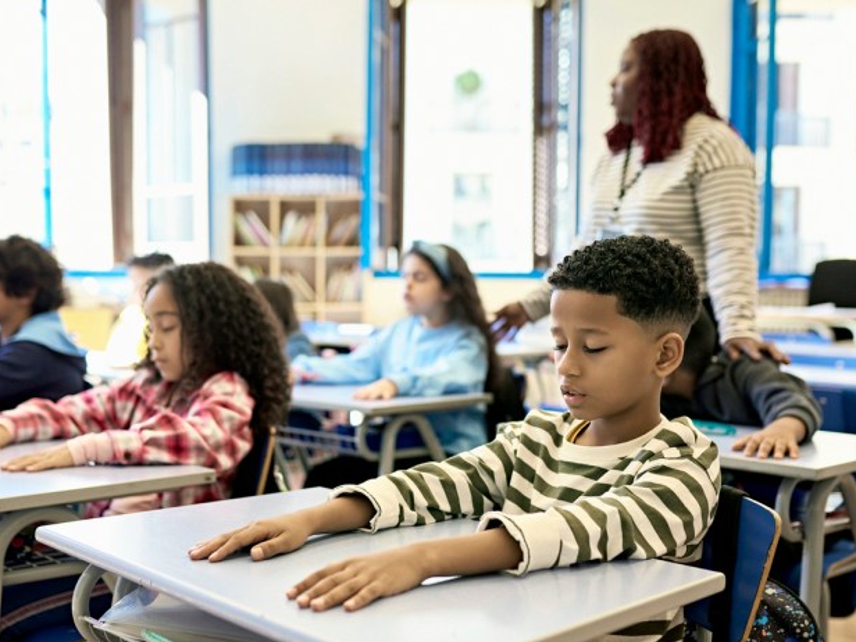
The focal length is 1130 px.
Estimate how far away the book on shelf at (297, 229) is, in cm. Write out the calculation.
Edges: (295, 209), (295, 245)
Real span ≈ 22.2 cm
Apparent span = 245 - 209 = 36 px
Depth = focal length × real span / apparent span = 1130 × 22.2 / 36 = 696.8 cm
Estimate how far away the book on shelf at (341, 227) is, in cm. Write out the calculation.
Edges: (347, 215), (347, 245)
Real span ≈ 19.0 cm
Apparent span = 245 - 215 = 30 px
Depth = focal length × real span / apparent span = 1130 × 19.0 / 30 = 715.7 cm
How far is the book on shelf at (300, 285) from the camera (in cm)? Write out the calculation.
Edges: (285, 270), (312, 301)
Real span ≈ 25.9 cm
Apparent span = √((312 - 285)² + (301 - 270)²) = 41 px
Depth = focal length × real span / apparent span = 1130 × 25.9 / 41 = 713.8 cm
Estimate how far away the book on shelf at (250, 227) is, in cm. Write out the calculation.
Edges: (235, 228), (268, 228)
Real span ≈ 20.5 cm
Apparent span = 268 - 235 = 33 px
Depth = focal length × real span / apparent span = 1130 × 20.5 / 33 = 702.0 cm
